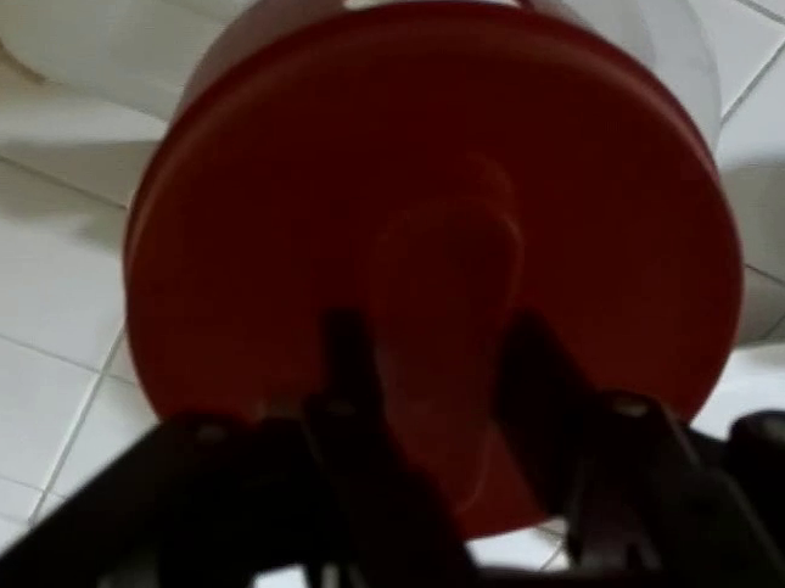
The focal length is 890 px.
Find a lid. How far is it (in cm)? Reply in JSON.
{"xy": [431, 168], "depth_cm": 15.0}
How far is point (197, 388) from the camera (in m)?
0.18
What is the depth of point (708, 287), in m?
0.16
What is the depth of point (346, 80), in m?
0.14
